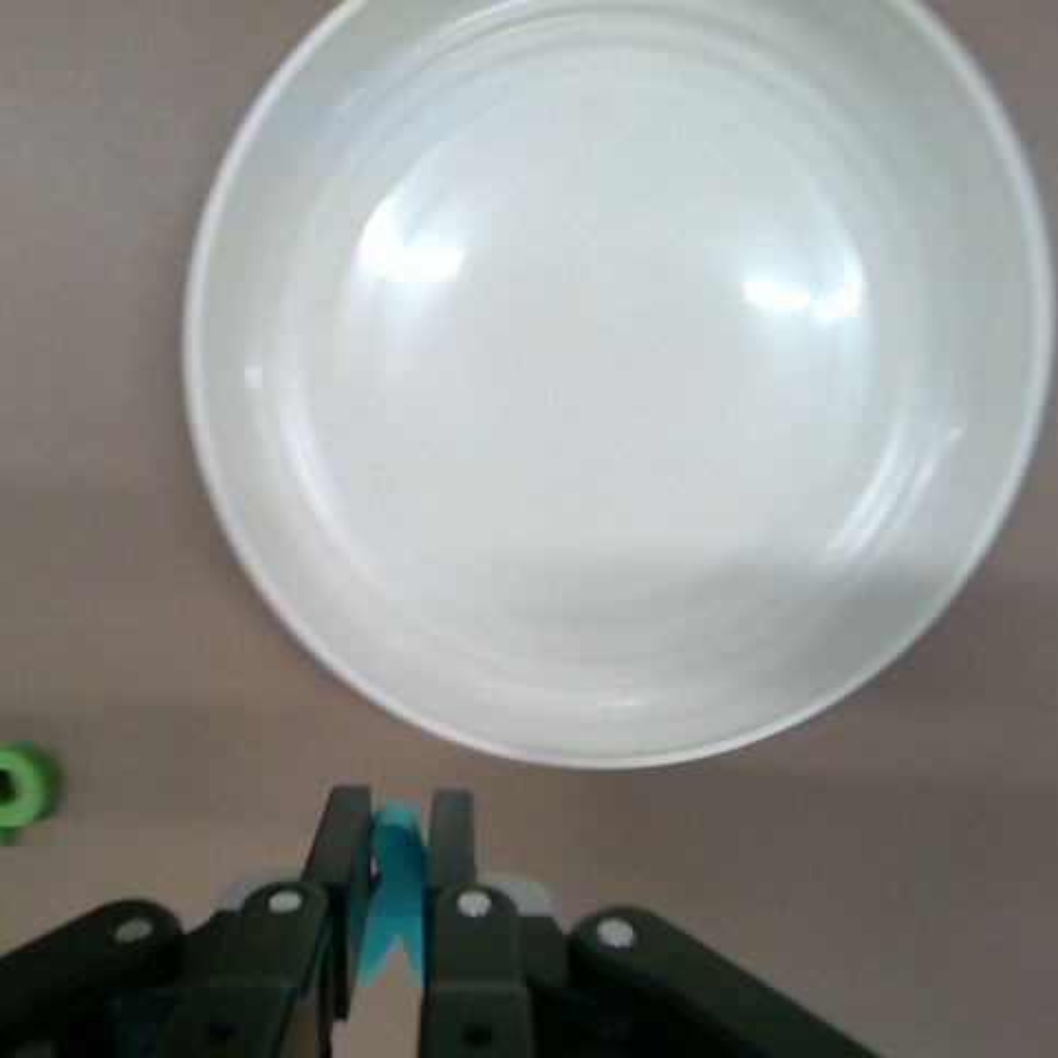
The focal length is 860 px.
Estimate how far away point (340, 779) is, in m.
0.247
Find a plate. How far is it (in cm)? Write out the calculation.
Pixel: (620, 325)
Edge pixels: (186, 383), (1045, 383)
Apparent size = 1045 - 186 = 859 px
Real size ≈ 19.9 cm
Distance = focal length · real size / apparent size = 860 · 19.9 / 859 = 19.9 cm
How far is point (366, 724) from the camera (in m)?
0.244
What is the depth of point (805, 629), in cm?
22.0
